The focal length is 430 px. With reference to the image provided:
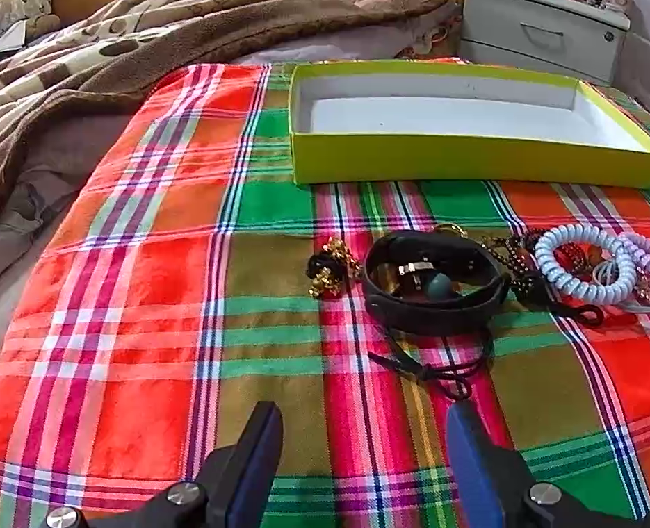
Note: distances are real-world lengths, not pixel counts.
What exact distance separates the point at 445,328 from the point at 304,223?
3.90 inches

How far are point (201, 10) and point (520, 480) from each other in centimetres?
115.7

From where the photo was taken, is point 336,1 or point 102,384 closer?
point 102,384

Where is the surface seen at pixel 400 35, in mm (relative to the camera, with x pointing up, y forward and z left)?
(455, 752, -139)

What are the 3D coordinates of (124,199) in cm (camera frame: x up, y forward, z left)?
(4.4, 25.8, 13.2)

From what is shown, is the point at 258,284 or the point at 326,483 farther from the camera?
the point at 258,284

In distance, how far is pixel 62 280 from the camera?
204 mm

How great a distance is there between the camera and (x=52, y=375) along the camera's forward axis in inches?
6.29

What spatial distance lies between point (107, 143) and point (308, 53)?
1.094ft

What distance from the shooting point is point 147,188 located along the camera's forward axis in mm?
266

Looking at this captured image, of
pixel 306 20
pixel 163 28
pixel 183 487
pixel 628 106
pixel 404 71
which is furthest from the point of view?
pixel 163 28

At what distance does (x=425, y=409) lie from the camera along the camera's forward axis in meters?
0.15

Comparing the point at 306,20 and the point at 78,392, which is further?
the point at 306,20

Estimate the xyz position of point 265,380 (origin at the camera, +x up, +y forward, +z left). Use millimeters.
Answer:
(-45, 162, 24)

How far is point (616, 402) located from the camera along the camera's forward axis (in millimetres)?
140

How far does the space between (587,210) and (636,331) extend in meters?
0.10

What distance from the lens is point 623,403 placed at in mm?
138

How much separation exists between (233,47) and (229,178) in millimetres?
393

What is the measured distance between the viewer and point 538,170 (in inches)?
9.95

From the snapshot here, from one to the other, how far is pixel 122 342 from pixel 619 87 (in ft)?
4.27

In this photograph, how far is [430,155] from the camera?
0.24m

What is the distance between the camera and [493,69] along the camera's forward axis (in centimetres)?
34.6

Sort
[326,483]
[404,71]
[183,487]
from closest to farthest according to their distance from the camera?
[183,487], [326,483], [404,71]
